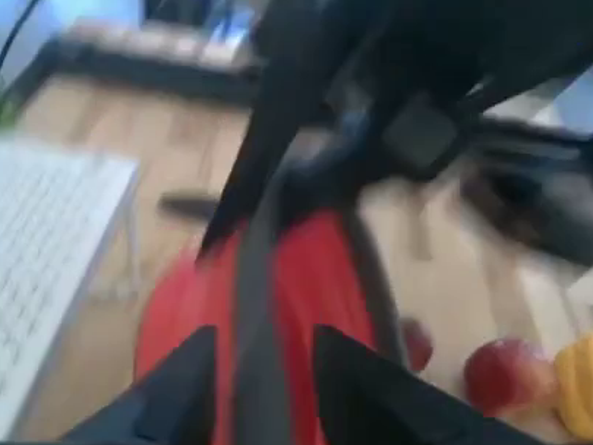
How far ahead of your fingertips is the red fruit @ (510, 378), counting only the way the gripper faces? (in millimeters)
193
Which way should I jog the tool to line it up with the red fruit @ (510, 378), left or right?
right
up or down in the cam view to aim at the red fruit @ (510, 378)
down
